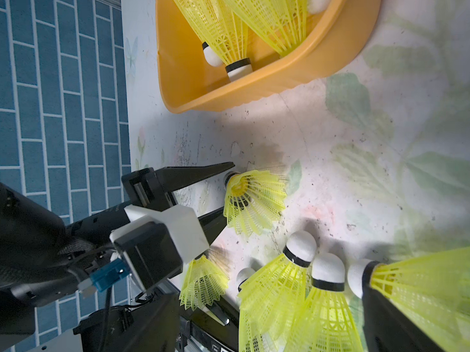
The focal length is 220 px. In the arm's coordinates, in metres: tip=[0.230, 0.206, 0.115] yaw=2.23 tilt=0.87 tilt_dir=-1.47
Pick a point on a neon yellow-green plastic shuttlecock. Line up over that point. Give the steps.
Neon yellow-green plastic shuttlecock: pixel (205, 285)
Spot straight below the gripper: (361, 241)
Offset right in the image ≈ -0.201 m
Offset up in the image ≈ -0.101 m
Image right, in the arm's axes = (cos(yaw), sin(yaw)) = (cos(2.23), sin(2.23)) = (-0.612, 0.790)
Image up, in the arm's axes = (-sin(yaw), cos(yaw)) = (-0.790, -0.612)
Move = offset right · image right + offset up · image up = -0.201 · (-0.612, 0.790) + (-0.101) · (-0.790, -0.612) = (0.203, -0.097) m
New position = tip + move = (0.230, 0.206) + (0.203, -0.097) = (0.433, 0.109) m
Length of the move = √(0.203² + (-0.097)²) = 0.225 m
Lined up before moving (within 0.02 m)? 0.225 ≥ 0.02, so no
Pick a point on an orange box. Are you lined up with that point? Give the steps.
Orange box: pixel (196, 86)
Spot straight below the gripper: (361, 241)
Offset right in the image ≈ -0.210 m
Offset up in the image ≈ 0.155 m
Image right, in the arm's axes = (cos(yaw), sin(yaw)) = (cos(2.23), sin(2.23)) = (-0.612, 0.790)
Image up, in the arm's axes = (-sin(yaw), cos(yaw)) = (-0.790, -0.612)
Move = offset right · image right + offset up · image up = -0.210 · (-0.612, 0.790) + 0.155 · (-0.790, -0.612) = (0.006, -0.261) m
New position = tip + move = (0.230, 0.206) + (0.006, -0.261) = (0.236, -0.055) m
Length of the move = √(0.006² + (-0.261)²) = 0.261 m
Lined up (within 0.02 m)? 0.261 ≥ 0.02, so no
